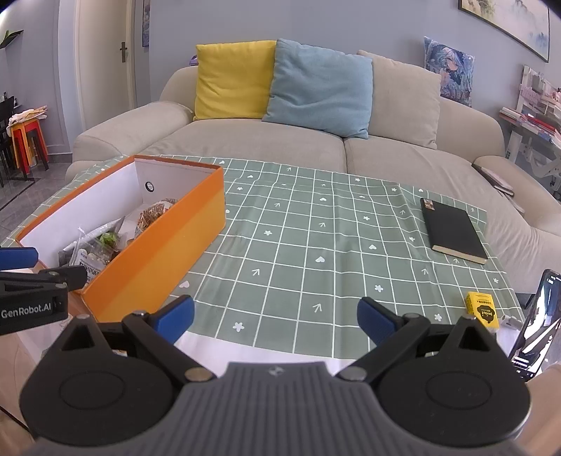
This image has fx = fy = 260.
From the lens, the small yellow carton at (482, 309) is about 308 millimetres away.
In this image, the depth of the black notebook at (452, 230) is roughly 485 millimetres.
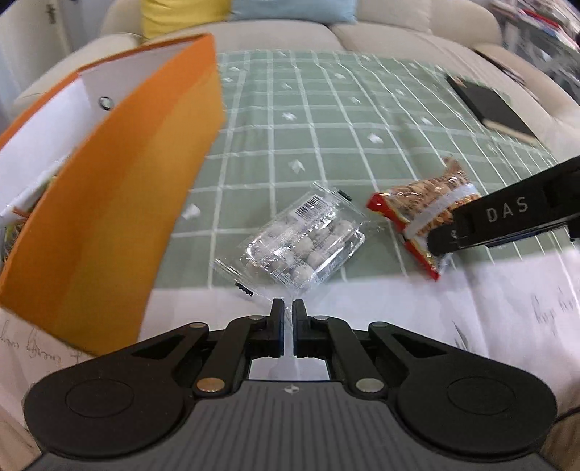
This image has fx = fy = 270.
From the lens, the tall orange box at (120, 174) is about 127 millimetres away.
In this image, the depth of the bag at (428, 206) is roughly 173 millimetres.
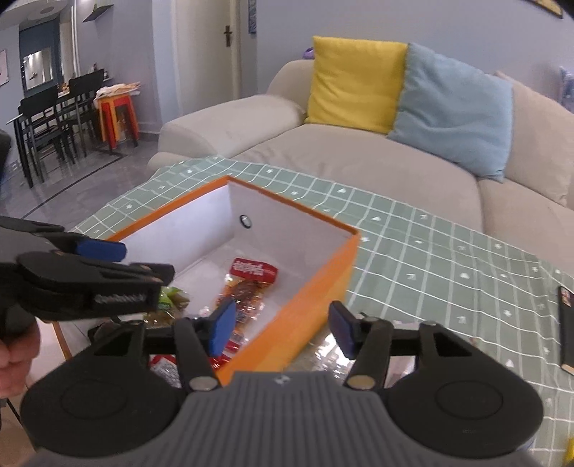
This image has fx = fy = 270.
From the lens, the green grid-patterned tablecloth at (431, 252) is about 421 millimetres away.
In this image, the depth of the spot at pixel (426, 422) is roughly 40 millimetres.
